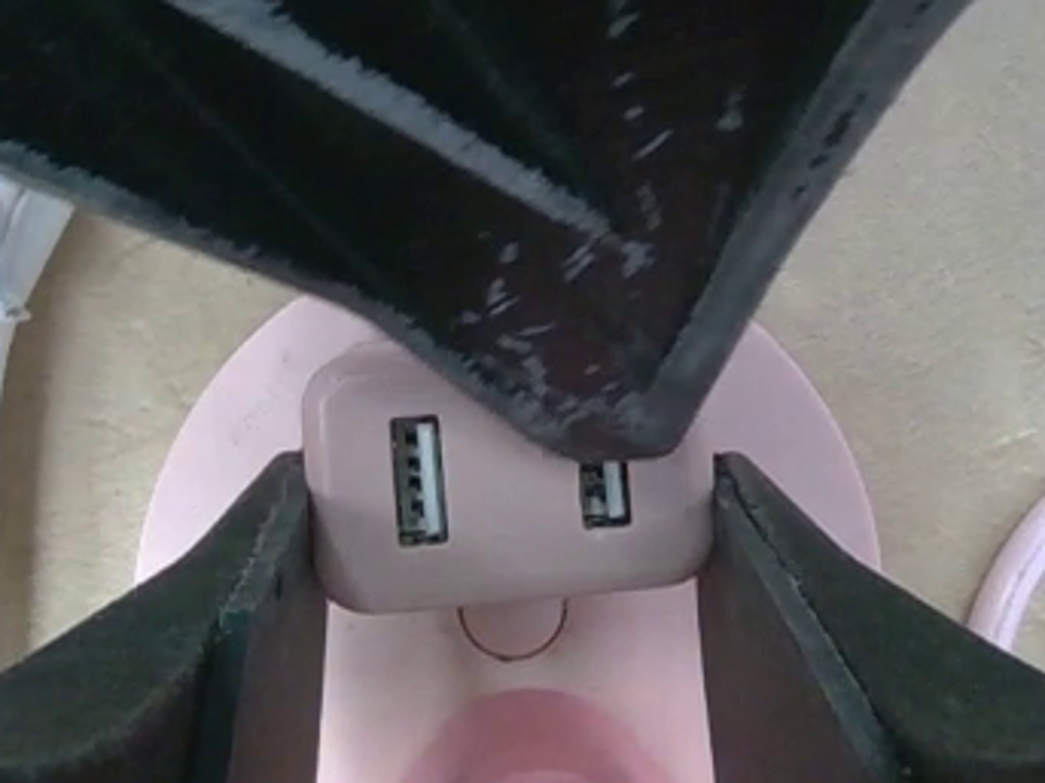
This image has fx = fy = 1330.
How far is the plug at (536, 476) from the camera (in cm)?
12.9
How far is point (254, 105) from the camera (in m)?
0.084
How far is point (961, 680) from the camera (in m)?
0.077
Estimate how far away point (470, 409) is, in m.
0.127
